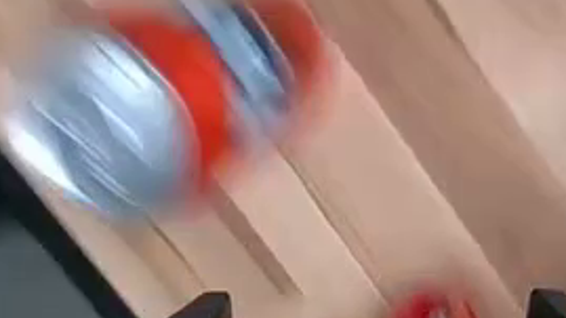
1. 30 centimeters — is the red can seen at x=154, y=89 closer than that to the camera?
Yes
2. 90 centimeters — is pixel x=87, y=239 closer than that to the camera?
Yes
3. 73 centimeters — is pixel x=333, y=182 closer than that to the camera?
Yes
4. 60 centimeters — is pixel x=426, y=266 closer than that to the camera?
Yes
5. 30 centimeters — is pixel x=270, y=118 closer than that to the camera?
Yes
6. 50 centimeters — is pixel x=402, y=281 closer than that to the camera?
Yes
